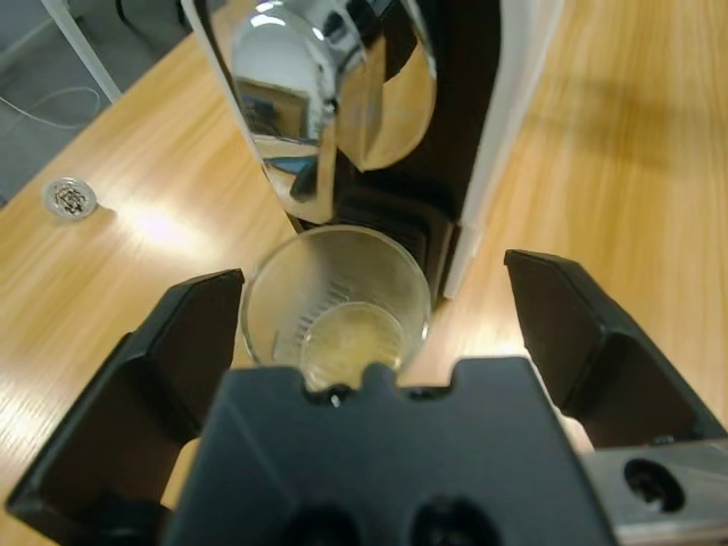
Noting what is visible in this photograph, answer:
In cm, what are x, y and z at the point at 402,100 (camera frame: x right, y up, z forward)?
(0.8, 5.1, 8.8)

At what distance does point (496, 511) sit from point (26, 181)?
6.832 ft

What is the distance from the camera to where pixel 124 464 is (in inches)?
2.66

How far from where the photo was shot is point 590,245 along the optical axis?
0.847 feet

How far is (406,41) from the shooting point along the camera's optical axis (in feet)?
0.255

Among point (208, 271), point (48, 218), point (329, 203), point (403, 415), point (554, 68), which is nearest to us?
point (403, 415)

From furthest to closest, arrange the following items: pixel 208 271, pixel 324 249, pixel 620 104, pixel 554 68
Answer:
pixel 554 68
pixel 620 104
pixel 208 271
pixel 324 249

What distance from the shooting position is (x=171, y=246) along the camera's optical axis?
277 millimetres

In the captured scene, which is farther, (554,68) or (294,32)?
(554,68)

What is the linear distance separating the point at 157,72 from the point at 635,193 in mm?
512

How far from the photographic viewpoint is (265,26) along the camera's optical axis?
0.074 meters

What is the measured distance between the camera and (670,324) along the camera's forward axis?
0.745 feet

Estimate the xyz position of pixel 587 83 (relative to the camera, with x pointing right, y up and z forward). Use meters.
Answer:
(0.221, 0.217, 0.342)

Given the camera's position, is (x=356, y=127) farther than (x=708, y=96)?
No

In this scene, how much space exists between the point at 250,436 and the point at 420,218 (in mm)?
107

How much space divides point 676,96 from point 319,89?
17.08 inches

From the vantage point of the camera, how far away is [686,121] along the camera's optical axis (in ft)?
1.025

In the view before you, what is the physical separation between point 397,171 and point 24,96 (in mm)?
2613

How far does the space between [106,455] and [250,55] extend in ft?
0.297

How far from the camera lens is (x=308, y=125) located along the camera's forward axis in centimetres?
8.3

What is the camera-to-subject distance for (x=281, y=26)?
0.073m

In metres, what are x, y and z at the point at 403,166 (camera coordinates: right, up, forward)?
(0.011, 0.045, 0.118)

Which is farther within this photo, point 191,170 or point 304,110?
point 191,170
